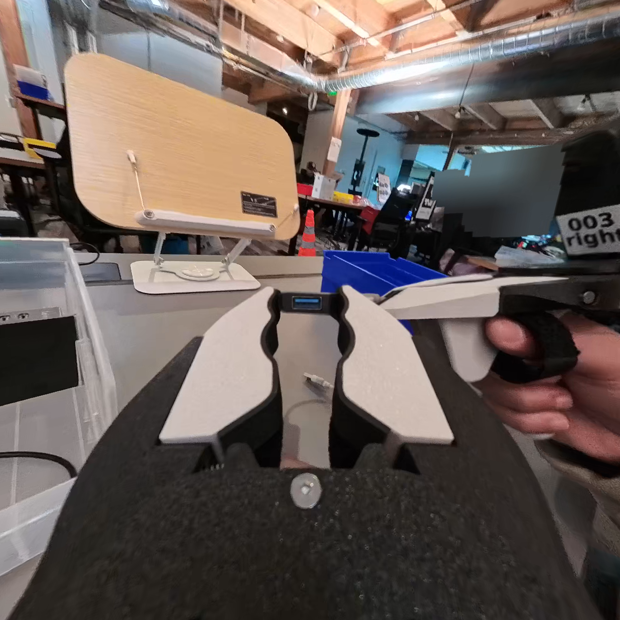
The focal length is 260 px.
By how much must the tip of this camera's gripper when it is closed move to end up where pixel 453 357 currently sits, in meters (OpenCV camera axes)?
(0.084, 0.037, 0.007)

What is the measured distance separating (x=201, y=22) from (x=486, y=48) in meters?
3.978

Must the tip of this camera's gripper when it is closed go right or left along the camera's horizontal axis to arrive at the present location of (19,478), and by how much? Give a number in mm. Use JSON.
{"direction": "left", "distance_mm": 191}

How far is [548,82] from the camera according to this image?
310.0 centimetres

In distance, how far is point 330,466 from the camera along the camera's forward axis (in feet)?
0.733

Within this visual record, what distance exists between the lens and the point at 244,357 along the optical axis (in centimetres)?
8.4

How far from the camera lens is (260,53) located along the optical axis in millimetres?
4434

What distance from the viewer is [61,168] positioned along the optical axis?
137.4cm

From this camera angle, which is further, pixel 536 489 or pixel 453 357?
pixel 453 357

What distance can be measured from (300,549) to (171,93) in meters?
0.560

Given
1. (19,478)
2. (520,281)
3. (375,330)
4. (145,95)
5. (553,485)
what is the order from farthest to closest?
(145,95)
(553,485)
(19,478)
(520,281)
(375,330)

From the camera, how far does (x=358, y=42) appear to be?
385.9 centimetres

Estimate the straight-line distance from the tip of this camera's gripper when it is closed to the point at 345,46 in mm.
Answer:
5598

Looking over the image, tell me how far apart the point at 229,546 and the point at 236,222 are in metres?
0.440

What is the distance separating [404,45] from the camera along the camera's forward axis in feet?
13.828

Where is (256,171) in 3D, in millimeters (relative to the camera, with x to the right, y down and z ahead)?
(-98, -254, 477)

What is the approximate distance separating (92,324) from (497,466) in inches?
8.58

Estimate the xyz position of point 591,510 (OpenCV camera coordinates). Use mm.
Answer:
(254, 181, 235)

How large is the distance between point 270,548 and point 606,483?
24.0cm

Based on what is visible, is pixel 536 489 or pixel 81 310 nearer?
pixel 536 489

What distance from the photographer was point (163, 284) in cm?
46.7

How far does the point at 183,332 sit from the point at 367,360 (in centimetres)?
33.2

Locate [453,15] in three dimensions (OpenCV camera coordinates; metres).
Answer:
(1.745, -3.591, 3.170)

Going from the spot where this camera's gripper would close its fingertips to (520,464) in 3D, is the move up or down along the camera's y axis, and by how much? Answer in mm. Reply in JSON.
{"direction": "down", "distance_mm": 44}

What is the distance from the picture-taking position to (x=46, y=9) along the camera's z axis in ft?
12.025

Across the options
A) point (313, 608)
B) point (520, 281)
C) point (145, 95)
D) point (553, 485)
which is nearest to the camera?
point (313, 608)

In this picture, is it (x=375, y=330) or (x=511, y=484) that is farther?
(x=375, y=330)
